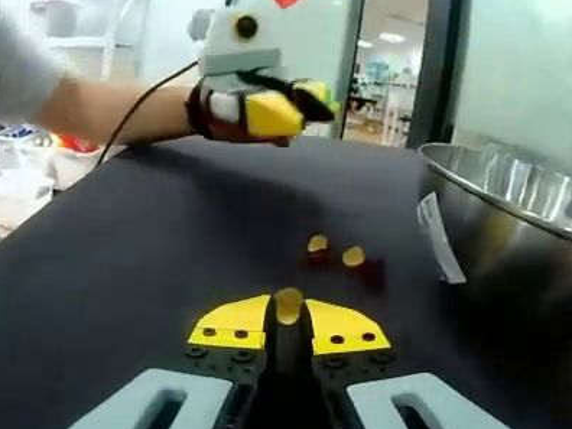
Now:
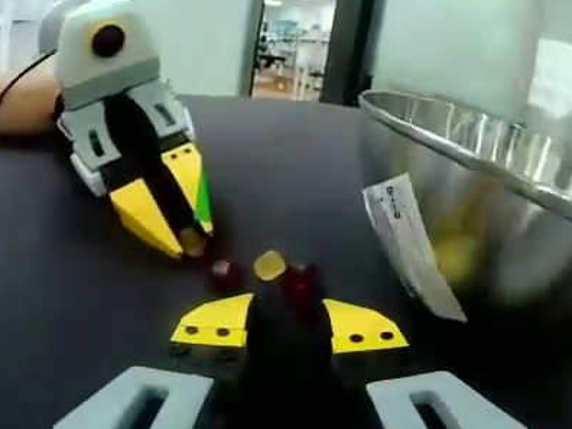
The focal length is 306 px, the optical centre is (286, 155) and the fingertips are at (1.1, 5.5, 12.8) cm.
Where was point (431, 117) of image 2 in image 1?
[469, 163]
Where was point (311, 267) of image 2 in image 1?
[380, 260]
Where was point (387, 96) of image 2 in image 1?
[440, 147]
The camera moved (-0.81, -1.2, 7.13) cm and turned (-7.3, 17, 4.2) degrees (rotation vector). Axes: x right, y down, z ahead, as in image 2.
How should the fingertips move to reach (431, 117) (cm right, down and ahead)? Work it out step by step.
Match in image 1: (469, 163)
Lens distortion: too large to triangulate
Estimated depth ≈ 16.2 cm
Right of the camera ≈ 8.3 cm
Down from the camera ≈ -2.2 cm
Offset = (right, down, depth) - fingertips = (8.3, -2.2, 16.2) - (1.1, 5.5, 12.8) = (7.2, -7.7, 3.4) cm
Between the fingers? no
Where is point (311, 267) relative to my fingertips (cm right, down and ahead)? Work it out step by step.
Match in image 1: (380, 260)
Lens distortion: small
With the camera's turn undone = (380, 260) rotated by (7.3, -17, -4.2) degrees = (290, 211)
Disparity in y = 211 - 267 = -56 px
Pixels from centre = 211 - 155 = 56 px
Depth = (focal length × move down - pixels from centre × move ahead) / disparity = (306 × (-1.2) - 56 × 7.13) / (-56) = (-367.2 - 399.28) / (-56) = -766.48 / (-56) = 13.7 cm
Right of the camera ≈ 1.2 cm
Down from the camera ≈ 5.3 cm
Offset = (right, down, depth) - fingertips = (1.2, 5.3, 13.7) - (1.1, 5.5, 12.8) = (0.1, -0.2, 0.9) cm
Between the fingers? maybe
